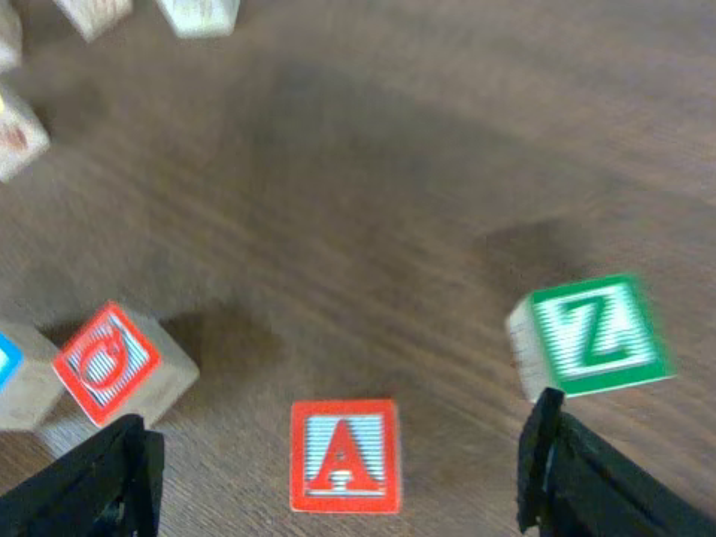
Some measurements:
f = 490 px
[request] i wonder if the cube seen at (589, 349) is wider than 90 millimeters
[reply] No
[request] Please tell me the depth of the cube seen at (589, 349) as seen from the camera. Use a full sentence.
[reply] The z-distance from the camera to the cube seen at (589, 349) is 13.4 centimeters.
